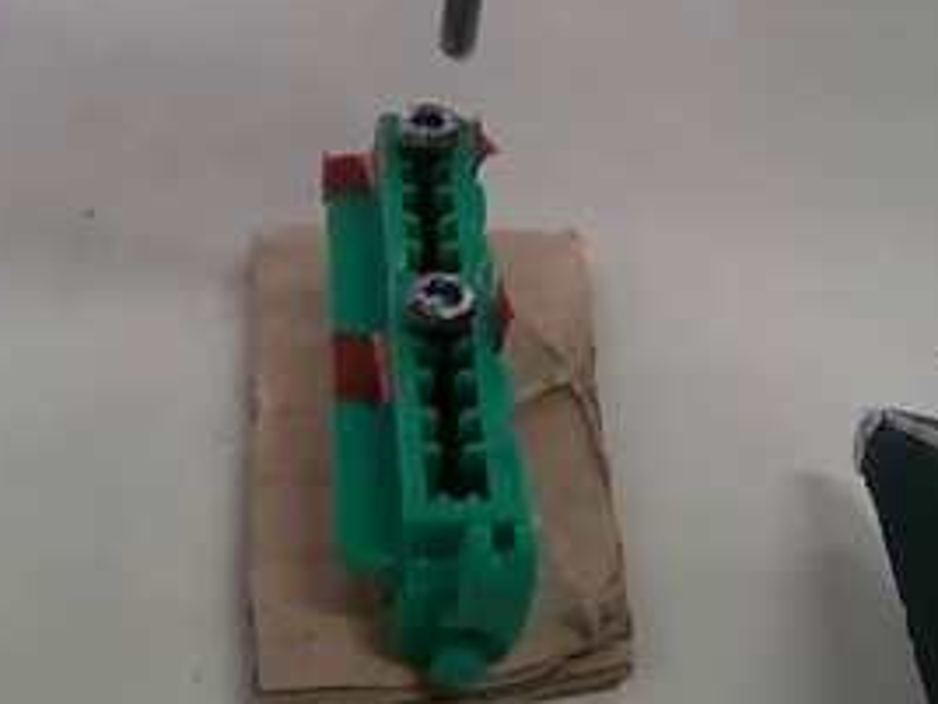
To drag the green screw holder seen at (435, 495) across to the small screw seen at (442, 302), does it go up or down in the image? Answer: Up.
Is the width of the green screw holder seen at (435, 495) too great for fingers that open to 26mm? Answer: No.
